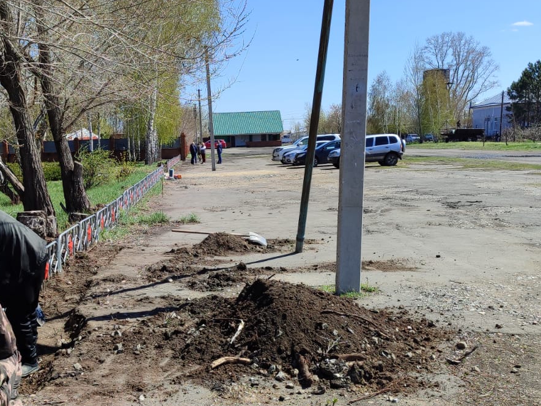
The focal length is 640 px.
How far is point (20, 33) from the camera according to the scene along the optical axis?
30.1ft

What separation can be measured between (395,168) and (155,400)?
30939 mm

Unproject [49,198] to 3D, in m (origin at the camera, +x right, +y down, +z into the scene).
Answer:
(-4.39, -0.09, 12.50)

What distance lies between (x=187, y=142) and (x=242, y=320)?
7176 centimetres

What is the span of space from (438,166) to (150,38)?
27.1 metres

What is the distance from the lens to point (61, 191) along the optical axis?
2519cm

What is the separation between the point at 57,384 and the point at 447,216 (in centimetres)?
1118

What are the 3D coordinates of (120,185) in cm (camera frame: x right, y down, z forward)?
(-566, -64, 2393)

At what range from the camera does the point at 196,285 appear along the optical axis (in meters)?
7.92

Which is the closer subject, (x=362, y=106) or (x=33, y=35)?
(x=362, y=106)

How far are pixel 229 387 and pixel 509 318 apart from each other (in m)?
3.14

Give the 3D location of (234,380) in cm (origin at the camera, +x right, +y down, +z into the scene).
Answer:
(-28, 136, 479)

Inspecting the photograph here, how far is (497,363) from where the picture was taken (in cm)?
518

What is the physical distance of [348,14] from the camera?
6994mm

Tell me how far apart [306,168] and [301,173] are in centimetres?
2317

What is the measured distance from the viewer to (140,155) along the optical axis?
190 feet

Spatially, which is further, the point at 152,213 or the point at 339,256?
the point at 152,213

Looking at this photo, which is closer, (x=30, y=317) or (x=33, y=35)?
(x=30, y=317)

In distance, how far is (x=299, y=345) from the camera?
508 centimetres

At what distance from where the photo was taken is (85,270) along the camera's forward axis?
30.6ft

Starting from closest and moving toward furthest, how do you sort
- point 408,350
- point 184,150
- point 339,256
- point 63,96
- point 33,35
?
point 408,350
point 339,256
point 33,35
point 63,96
point 184,150

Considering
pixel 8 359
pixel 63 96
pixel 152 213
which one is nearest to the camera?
pixel 8 359

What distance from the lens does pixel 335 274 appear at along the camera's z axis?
818cm
